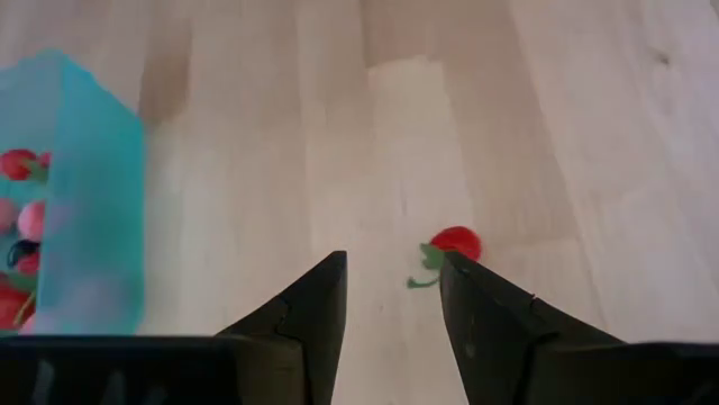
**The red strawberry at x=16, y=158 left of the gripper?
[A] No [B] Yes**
[B] Yes

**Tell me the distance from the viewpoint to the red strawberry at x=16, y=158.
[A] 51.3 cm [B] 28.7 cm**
[B] 28.7 cm

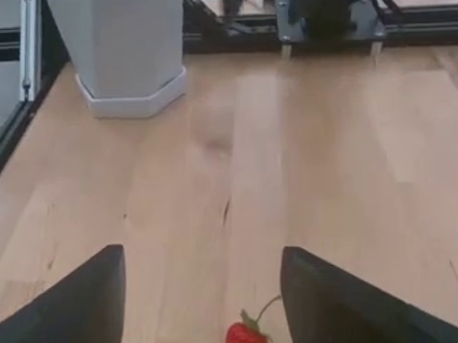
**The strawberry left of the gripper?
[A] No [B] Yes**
[A] No

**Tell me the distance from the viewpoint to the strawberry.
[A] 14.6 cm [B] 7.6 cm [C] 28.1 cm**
[C] 28.1 cm

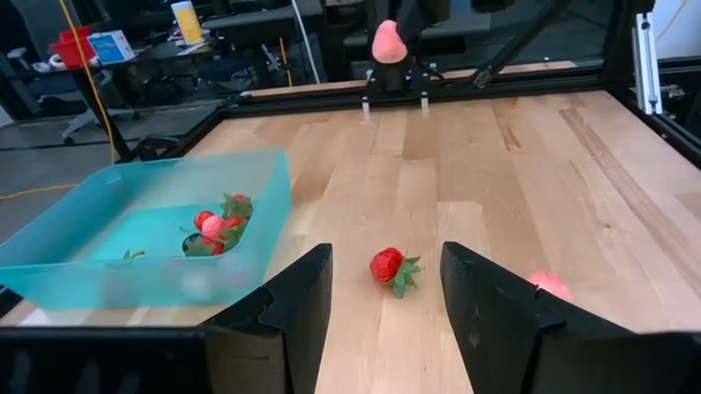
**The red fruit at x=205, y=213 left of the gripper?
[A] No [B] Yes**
[B] Yes

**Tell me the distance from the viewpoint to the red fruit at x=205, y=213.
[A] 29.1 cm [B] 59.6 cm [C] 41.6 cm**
[C] 41.6 cm

